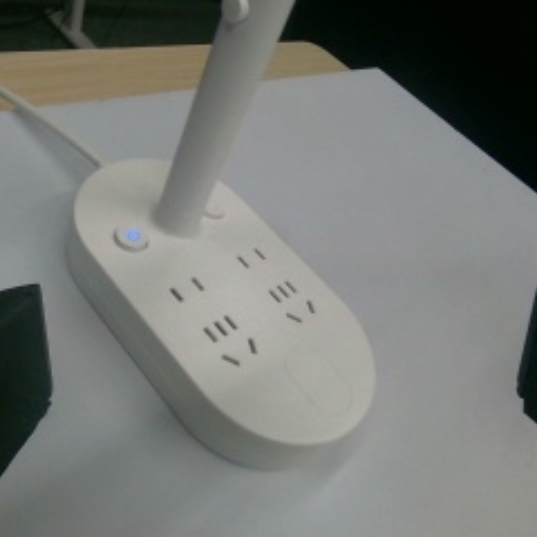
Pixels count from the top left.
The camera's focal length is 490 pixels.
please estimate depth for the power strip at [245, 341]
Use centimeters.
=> Its depth is about 21.4 cm.
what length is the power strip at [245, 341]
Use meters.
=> Estimated 0.167 m.
